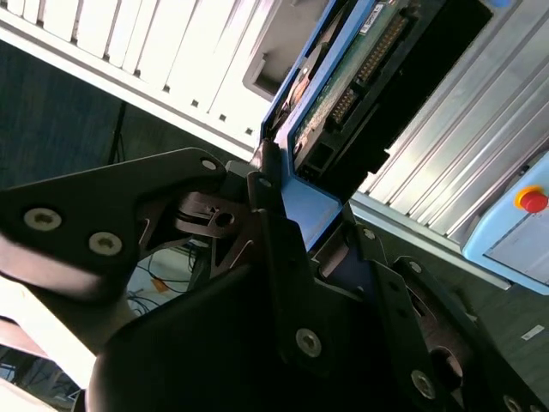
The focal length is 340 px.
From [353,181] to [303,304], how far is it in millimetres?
68

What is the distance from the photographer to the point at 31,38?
1.351ft

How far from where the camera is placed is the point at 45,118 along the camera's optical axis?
1.304 m

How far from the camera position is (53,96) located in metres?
1.259

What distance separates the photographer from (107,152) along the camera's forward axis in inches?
53.75

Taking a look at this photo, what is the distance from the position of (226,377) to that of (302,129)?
0.116 meters

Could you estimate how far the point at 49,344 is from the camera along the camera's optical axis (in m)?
0.070

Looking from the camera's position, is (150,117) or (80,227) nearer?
(80,227)

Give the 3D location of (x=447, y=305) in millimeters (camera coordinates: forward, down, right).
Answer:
(111, 34, 57)

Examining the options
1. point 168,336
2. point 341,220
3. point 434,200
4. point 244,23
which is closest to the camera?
point 168,336

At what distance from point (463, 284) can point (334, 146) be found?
1908 millimetres

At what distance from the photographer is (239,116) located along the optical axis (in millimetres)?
454

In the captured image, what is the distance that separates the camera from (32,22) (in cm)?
40.2

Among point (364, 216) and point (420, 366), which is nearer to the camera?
point (420, 366)

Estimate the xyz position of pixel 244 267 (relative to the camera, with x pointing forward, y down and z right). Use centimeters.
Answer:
(8.7, 1.6, -0.7)

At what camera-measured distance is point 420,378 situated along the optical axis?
74 mm

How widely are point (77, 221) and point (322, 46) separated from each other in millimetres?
162

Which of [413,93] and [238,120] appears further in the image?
[238,120]

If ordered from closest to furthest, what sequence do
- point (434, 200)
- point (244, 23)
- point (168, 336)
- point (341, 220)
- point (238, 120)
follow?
point (168, 336) → point (341, 220) → point (244, 23) → point (238, 120) → point (434, 200)

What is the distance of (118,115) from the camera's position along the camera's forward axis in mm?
1212

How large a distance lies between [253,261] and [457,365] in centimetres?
6.8

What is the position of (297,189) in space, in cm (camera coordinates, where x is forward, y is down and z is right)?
(13.2, -0.5, 0.9)

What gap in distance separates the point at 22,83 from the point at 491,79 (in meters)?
1.481
